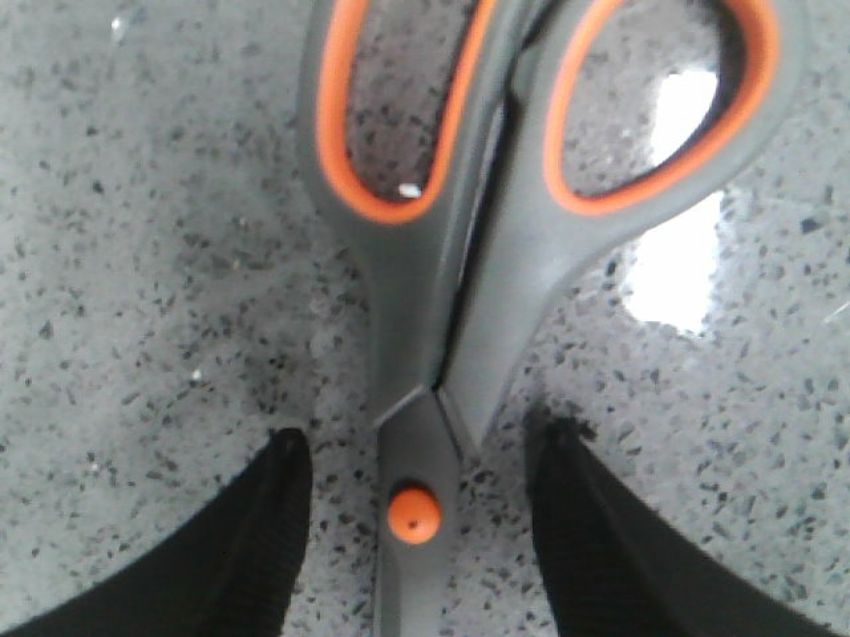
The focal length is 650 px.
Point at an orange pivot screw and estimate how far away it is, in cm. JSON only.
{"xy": [415, 512], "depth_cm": 12.4}
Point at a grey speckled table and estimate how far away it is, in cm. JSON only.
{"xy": [161, 266], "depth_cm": 13.1}
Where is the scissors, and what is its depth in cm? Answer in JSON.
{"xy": [452, 266], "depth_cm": 11.7}
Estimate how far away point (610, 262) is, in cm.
12.1
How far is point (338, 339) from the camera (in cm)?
13.0
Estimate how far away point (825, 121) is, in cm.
11.2
